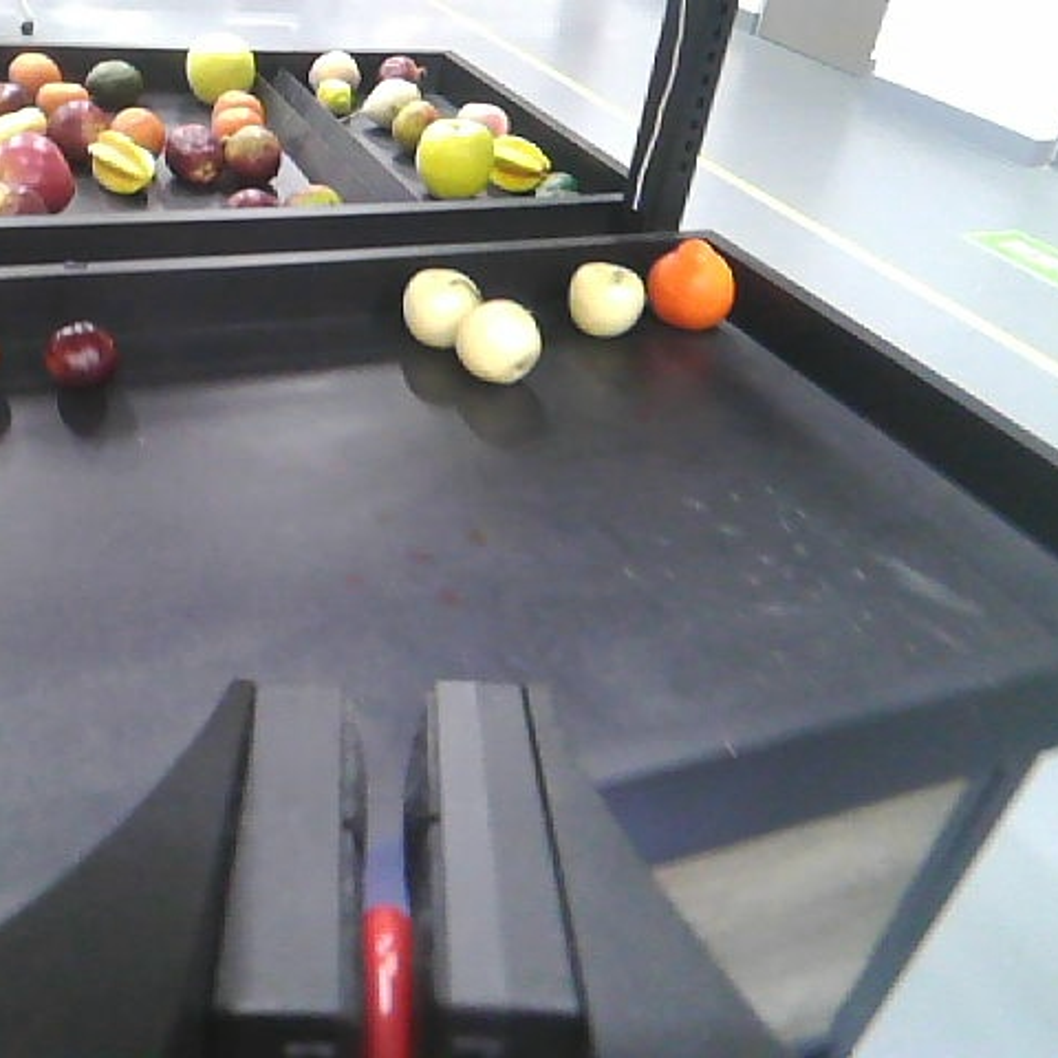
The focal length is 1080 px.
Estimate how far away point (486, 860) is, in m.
0.09
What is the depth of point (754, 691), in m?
0.74
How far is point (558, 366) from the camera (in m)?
1.12
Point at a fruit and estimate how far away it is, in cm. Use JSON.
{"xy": [688, 281], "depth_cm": 117.2}
